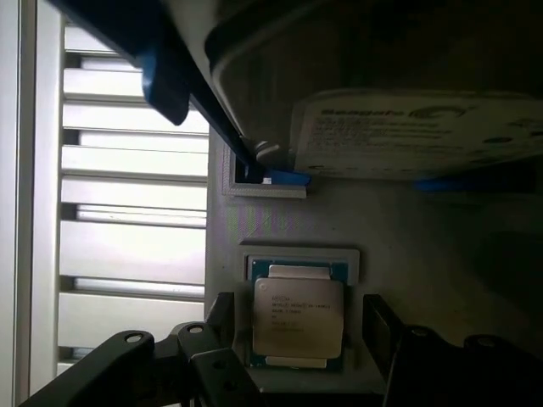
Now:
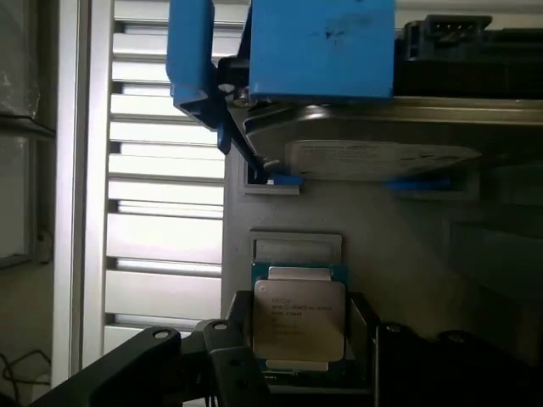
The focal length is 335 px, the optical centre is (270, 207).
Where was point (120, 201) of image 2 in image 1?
[77, 205]
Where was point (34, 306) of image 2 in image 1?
hidden
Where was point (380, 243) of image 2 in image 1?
[408, 260]
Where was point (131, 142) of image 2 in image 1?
[92, 131]
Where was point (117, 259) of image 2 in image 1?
[75, 278]
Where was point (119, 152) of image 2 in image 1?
[76, 143]
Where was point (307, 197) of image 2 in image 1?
[315, 201]
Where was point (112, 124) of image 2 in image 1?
[65, 107]
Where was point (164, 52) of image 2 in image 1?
hidden
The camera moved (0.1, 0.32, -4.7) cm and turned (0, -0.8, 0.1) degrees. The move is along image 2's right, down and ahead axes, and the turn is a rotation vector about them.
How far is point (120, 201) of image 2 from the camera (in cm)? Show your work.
In image 1: (77, 205)
Lens distortion: small
Corrected for the turn = (77, 205) rotated by (0, 0.8, -0.1) degrees = (83, 205)
Parallax in x = 83 − 120 = -37 px
Pixels from centre = 83 − 270 = -187 px
Depth = (focal length × move right − pixels from centre × move ahead) ÷ parallax = (335 × 0.1 − (-187) × (-4.7)) ÷ (-37) = (33.5 − 878.9) ÷ (-37) = -845.4 ÷ (-37) = 22.8 cm
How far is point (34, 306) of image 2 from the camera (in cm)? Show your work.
In image 1: hidden, so can't triangulate
Depth ≈ 110.3 cm
